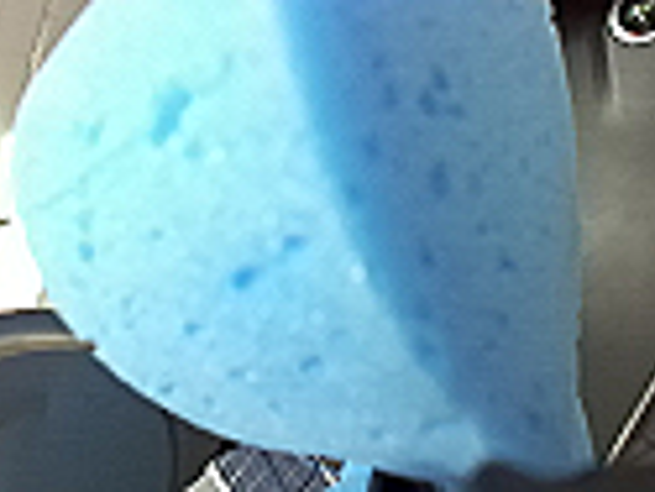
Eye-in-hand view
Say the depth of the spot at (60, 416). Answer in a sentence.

The camera's distance to the spot at (60, 416) comes out to 16.1cm.

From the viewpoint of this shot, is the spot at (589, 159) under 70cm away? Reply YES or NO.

YES

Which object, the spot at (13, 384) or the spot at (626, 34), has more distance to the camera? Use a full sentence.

Out of the spot at (13, 384) and the spot at (626, 34), the one further from the camera is the spot at (626, 34).

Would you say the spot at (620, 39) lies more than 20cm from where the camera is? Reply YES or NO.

YES

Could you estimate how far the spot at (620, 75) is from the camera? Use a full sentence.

The distance between the lens and the spot at (620, 75) is 39.6cm.

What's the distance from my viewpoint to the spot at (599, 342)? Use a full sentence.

The camera sees the spot at (599, 342) at a depth of 40.3cm.

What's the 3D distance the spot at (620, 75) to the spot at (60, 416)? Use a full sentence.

The distance of the spot at (620, 75) from the spot at (60, 416) is about 47.5cm.

